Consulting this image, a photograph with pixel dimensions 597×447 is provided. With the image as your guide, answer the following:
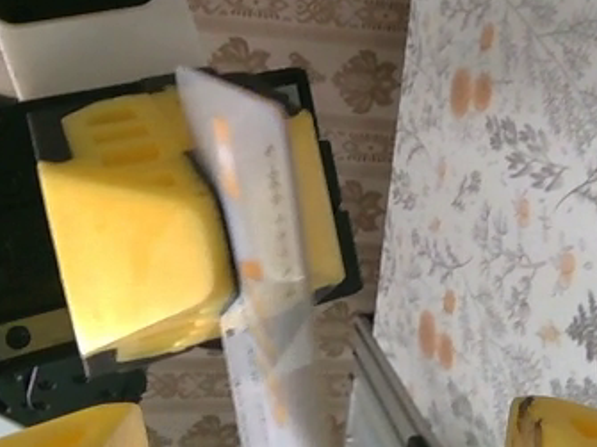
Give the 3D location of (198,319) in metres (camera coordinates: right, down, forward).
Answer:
(-0.017, 0.016, 0.118)

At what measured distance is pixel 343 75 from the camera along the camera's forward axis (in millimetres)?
723

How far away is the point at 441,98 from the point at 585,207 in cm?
22.7

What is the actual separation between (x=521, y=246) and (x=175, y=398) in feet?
1.575

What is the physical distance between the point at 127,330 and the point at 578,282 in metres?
0.314

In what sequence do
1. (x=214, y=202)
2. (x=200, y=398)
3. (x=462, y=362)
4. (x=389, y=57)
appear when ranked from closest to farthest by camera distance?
(x=214, y=202) → (x=462, y=362) → (x=389, y=57) → (x=200, y=398)

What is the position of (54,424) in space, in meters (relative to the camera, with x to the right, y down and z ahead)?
(-0.029, 0.024, 0.085)

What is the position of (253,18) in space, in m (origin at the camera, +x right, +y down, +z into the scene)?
(-0.045, -0.207, 0.692)

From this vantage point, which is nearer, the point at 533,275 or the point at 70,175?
the point at 70,175

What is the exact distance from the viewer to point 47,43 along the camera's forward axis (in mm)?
169

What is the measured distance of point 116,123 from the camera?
0.452 ft

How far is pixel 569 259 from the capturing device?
0.382 m

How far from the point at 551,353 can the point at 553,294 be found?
0.033 m

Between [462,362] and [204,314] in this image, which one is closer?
[204,314]

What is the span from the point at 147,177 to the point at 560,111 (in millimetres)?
334

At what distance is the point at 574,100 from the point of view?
0.377 meters

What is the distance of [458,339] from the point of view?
52.4 centimetres

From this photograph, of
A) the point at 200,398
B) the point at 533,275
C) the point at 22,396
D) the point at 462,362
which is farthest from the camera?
the point at 200,398

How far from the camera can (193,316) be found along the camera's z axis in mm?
114

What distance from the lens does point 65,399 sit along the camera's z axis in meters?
0.283

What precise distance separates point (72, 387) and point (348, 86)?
51.4 cm

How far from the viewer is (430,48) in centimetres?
59.5

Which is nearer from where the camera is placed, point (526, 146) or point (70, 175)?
point (70, 175)
